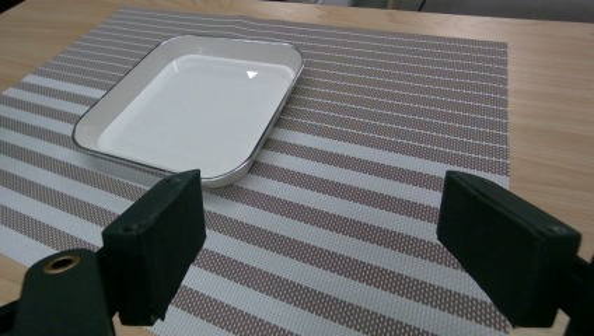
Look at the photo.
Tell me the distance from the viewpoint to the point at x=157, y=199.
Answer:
7.6 centimetres from the camera.
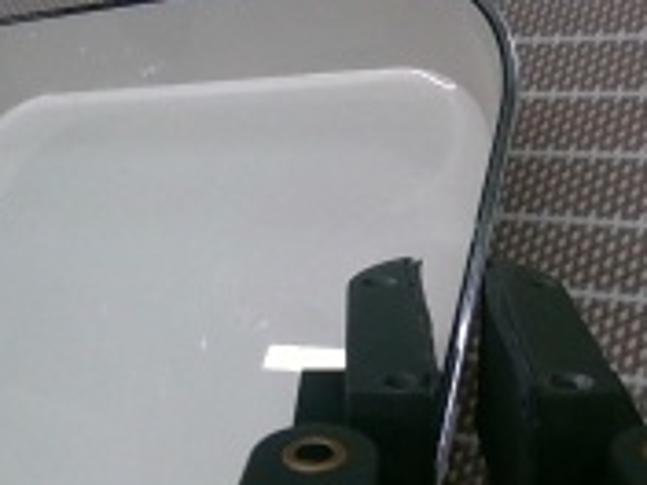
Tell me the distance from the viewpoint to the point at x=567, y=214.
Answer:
12.8 centimetres from the camera.
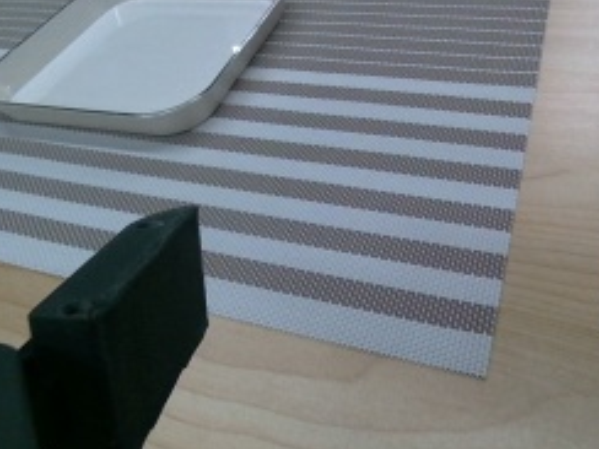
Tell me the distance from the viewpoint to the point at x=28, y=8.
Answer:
42.6 centimetres from the camera.
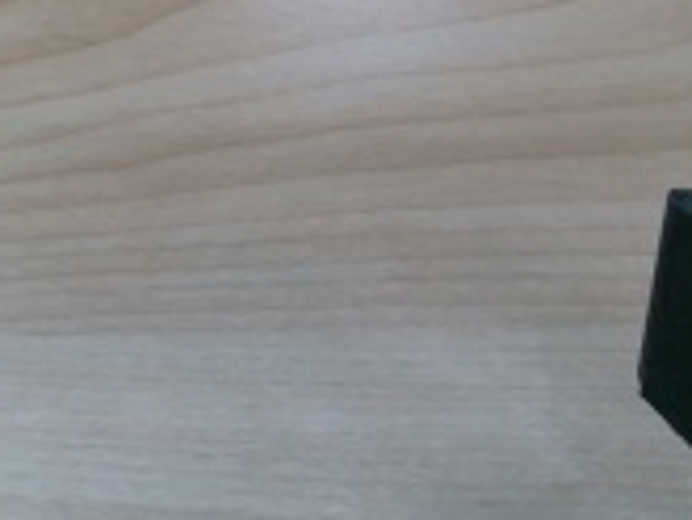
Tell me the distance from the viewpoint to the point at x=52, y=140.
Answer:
16.1 centimetres from the camera.
